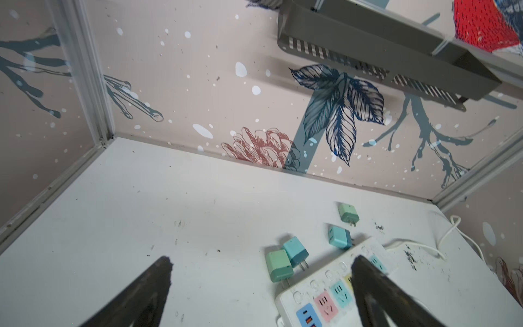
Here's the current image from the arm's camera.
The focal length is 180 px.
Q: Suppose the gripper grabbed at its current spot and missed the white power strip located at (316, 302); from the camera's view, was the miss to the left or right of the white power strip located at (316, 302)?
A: left
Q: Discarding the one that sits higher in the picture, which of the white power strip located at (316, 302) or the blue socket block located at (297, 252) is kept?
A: the white power strip
